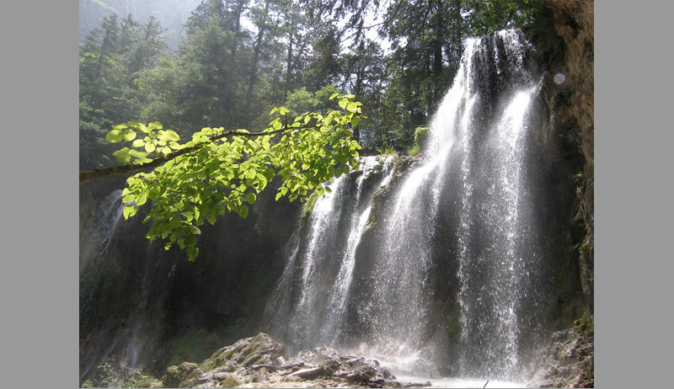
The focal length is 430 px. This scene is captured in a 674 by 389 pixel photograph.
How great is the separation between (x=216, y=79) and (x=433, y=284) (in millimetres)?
14529

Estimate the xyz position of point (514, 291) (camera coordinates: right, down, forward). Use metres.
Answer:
(2.96, 1.62, 7.24)

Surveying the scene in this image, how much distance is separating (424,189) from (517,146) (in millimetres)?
2132

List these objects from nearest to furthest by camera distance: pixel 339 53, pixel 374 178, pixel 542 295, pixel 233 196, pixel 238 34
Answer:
pixel 233 196 < pixel 542 295 < pixel 374 178 < pixel 339 53 < pixel 238 34

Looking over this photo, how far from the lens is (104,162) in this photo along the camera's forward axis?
59.5ft

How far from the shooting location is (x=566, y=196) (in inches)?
306

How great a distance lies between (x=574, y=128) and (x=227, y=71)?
628 inches

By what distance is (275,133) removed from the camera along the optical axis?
3297 millimetres

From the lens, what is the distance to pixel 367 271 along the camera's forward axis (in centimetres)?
956

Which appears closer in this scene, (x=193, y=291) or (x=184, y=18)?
(x=193, y=291)

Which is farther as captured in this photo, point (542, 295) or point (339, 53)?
point (339, 53)

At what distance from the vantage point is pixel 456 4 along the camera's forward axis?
1124 centimetres

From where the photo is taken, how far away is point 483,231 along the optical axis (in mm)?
8070

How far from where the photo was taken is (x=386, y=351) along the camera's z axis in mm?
8289

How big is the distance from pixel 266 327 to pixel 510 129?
812 centimetres

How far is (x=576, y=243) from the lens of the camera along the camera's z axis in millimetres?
7266

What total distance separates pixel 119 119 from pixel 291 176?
18.7 metres

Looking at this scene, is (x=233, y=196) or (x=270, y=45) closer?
(x=233, y=196)

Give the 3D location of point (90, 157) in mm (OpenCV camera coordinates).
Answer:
(-10225, -1521, 17984)

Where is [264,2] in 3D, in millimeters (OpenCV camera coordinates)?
(-3901, -10260, 23203)

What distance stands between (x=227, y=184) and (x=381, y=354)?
6361 millimetres

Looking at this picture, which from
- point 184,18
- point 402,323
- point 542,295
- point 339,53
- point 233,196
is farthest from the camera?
point 184,18

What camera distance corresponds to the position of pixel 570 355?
611 cm
